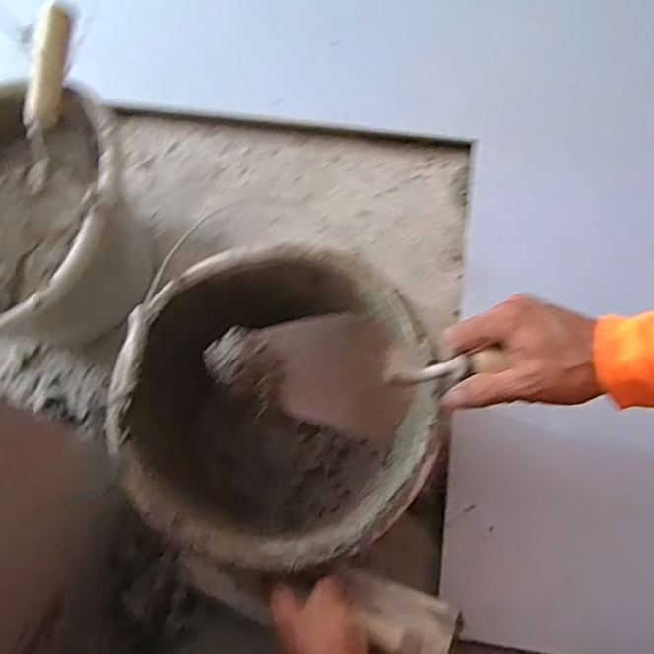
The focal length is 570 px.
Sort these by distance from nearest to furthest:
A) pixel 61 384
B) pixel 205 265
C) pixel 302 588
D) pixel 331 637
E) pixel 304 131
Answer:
pixel 331 637, pixel 302 588, pixel 205 265, pixel 61 384, pixel 304 131

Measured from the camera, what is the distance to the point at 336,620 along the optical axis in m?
0.39

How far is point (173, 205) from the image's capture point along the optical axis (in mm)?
788

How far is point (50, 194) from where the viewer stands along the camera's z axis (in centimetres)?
63.6

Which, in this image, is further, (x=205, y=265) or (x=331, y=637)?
(x=205, y=265)

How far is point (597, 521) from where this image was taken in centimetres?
60.5

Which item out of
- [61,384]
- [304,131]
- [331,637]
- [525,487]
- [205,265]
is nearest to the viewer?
[331,637]

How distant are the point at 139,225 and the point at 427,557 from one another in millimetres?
535

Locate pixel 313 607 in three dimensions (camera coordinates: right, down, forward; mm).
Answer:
(-10, 201, 409)

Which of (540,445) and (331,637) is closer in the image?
(331,637)

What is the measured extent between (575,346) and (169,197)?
594 mm

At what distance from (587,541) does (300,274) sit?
0.41 m

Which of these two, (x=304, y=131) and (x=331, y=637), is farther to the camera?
(x=304, y=131)

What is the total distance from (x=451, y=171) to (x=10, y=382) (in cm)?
64.6

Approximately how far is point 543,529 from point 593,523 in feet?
0.17

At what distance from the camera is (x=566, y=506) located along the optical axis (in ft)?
2.00

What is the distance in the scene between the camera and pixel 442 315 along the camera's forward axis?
28.41 inches

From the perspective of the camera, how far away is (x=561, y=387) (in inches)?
15.45

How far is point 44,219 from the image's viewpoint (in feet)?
2.10

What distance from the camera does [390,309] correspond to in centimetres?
51.0

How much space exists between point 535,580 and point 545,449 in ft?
0.44

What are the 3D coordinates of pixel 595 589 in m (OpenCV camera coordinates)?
(0.276, 0.270, 0.586)

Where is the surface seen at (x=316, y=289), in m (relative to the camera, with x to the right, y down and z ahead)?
(-0.010, -0.036, 0.548)
